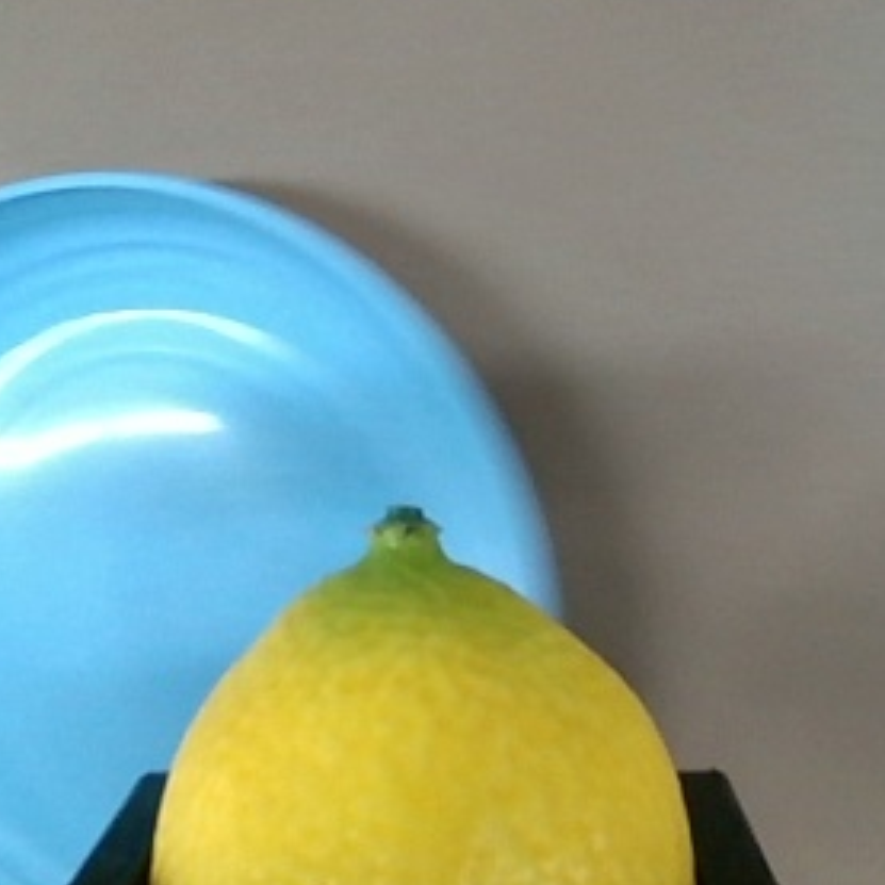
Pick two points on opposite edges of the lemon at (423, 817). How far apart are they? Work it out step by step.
True size ≈ 5.2 cm
Edges: (161, 817), (685, 817)
Apparent size = 685 − 161 = 524 px
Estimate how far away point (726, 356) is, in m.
0.26
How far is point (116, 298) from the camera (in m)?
0.28
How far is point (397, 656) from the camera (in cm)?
12.2
